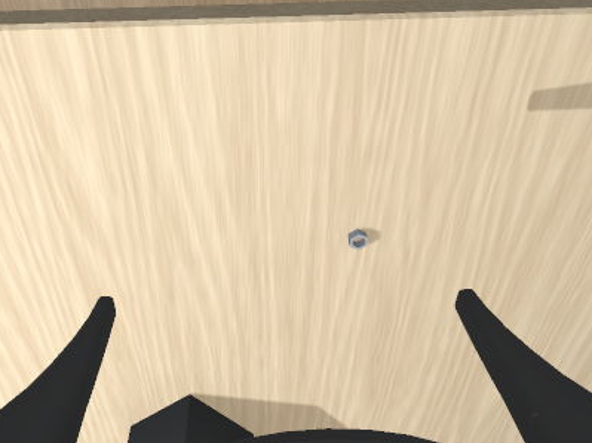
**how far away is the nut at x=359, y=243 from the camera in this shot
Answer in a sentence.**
I'd say 25.6 cm.

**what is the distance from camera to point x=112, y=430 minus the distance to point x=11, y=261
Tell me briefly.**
Around 10.9 cm, I think.

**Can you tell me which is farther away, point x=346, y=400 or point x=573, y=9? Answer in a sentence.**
Point x=346, y=400 is further.

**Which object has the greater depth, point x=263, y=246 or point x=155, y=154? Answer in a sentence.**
It's point x=263, y=246.

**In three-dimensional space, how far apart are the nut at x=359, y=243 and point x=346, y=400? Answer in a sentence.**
I'd say 15.3 cm.

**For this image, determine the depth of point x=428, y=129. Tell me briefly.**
Close to 21.9 cm.

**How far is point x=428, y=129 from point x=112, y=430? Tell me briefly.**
Straight line: 31.6 cm.

